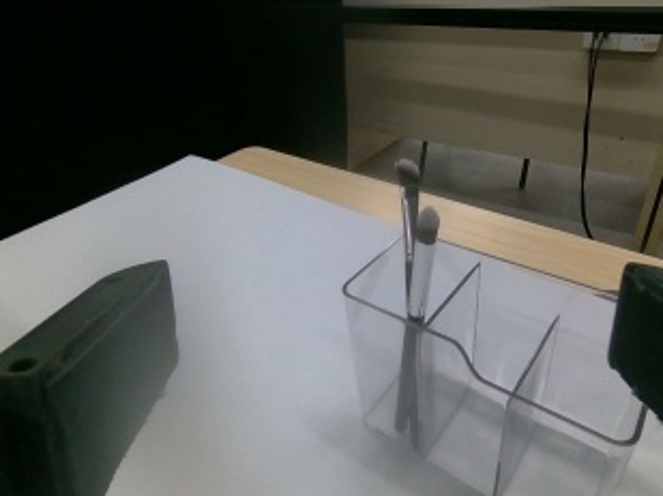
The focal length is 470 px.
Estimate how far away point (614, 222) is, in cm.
156.0
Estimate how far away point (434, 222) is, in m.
0.16
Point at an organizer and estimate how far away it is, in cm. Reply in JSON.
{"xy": [526, 415], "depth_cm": 18.2}
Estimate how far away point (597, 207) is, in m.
1.64
